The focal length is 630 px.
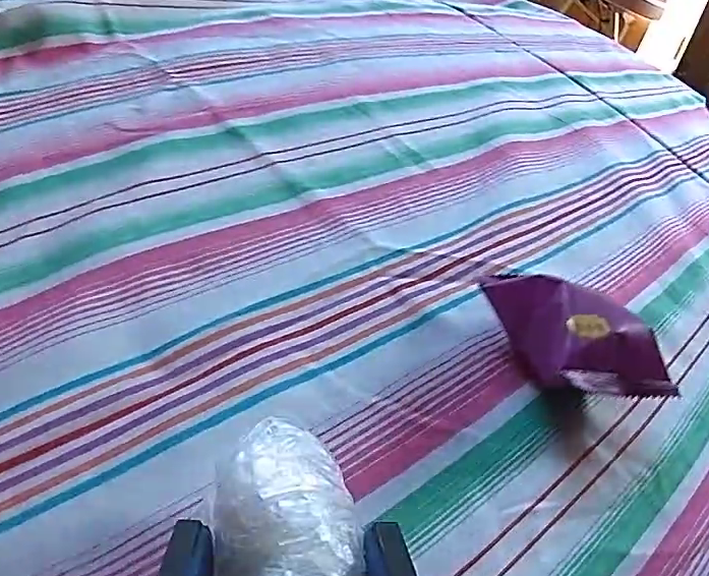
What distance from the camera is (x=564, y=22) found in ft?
2.164

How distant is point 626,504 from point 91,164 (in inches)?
9.33

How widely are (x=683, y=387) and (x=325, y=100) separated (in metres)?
0.228

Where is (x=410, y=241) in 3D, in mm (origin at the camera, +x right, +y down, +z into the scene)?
(23, -19, 254)

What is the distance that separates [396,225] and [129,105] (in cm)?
14.1

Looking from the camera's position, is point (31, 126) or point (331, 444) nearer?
point (331, 444)

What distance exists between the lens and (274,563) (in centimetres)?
10.1

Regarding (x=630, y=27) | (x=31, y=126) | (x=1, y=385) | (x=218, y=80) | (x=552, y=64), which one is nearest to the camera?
(x=1, y=385)

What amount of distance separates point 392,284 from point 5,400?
0.138m

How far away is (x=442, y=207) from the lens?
281 millimetres

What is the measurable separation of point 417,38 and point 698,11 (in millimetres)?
2111

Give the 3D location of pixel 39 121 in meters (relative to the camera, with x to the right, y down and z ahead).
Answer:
(-0.141, -0.081, 0.255)

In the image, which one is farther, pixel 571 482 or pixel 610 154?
pixel 610 154

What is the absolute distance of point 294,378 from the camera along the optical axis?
18.4cm

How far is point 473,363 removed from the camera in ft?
0.682

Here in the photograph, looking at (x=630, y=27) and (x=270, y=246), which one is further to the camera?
(x=630, y=27)

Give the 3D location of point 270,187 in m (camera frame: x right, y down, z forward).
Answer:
(-0.034, -0.042, 0.257)

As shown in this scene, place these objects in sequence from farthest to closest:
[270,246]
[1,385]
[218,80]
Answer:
[218,80], [270,246], [1,385]

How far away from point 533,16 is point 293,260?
54.3 centimetres

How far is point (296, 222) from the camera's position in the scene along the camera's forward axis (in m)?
0.244

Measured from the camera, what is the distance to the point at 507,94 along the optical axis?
0.407 m

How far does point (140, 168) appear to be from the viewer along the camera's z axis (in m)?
0.244

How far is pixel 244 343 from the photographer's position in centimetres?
18.8
